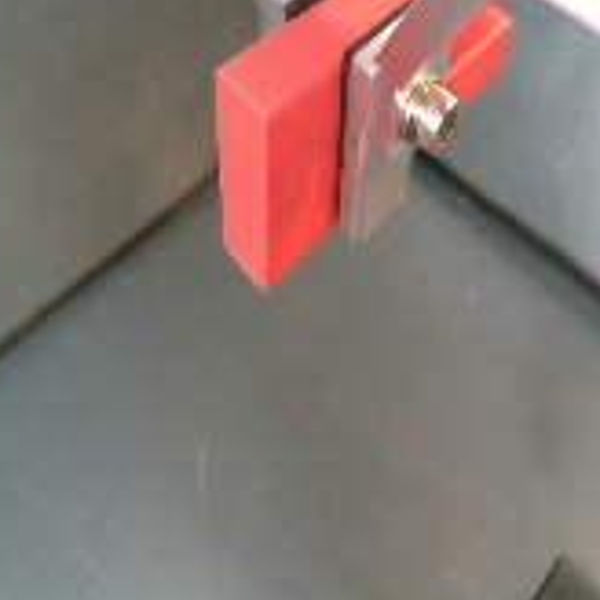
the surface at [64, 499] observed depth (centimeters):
22.2
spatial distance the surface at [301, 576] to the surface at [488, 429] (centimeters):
9.2
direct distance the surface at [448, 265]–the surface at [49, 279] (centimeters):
18.9
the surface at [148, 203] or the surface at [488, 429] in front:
surface at [488, 429]
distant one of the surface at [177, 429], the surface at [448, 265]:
surface at [448, 265]
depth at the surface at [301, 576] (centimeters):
21.2
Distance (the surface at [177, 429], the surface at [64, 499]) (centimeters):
4.7
